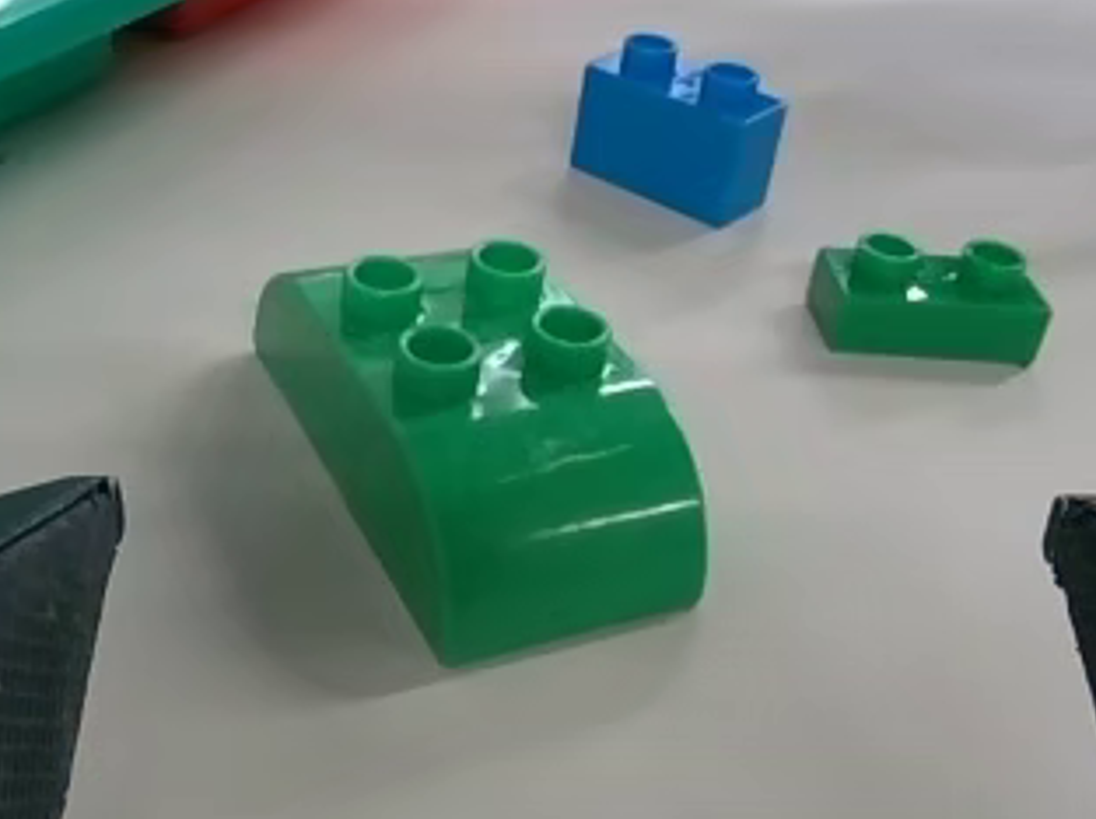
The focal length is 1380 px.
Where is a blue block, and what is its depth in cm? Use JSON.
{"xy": [677, 131], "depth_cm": 23.2}
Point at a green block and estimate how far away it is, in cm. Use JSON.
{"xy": [505, 453], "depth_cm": 14.6}
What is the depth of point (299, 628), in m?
0.147
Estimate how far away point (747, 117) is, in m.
0.227
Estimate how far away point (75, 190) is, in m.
0.221
